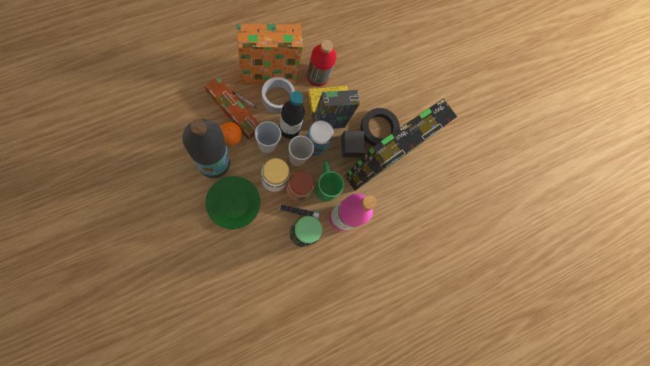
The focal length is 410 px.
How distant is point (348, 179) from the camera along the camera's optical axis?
3.837ft

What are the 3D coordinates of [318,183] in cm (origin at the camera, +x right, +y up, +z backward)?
(-1.6, -0.1, -108.7)

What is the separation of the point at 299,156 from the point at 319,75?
23.5cm

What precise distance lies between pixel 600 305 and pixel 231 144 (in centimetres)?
118.5

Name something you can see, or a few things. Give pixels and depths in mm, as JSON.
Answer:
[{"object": "mug", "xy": [328, 184], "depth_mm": 1174}, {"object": "bottle", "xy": [292, 115], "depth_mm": 1030}, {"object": "box", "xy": [352, 144], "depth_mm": 1160}]

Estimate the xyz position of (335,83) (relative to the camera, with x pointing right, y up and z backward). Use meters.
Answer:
(0.032, 0.298, -1.241)

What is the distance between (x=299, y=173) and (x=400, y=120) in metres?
0.389

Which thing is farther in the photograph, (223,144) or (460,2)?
(460,2)

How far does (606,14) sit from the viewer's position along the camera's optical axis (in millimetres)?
1456

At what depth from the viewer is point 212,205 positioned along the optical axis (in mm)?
1105

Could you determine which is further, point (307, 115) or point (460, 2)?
point (460, 2)

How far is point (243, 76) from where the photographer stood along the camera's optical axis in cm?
114.4

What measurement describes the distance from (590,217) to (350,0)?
101.5cm

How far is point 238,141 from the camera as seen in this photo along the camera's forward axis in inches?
44.39

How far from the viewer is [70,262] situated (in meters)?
1.034

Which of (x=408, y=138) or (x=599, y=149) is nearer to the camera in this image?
(x=408, y=138)

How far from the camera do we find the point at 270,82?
1.165 meters

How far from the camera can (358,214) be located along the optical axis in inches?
36.95
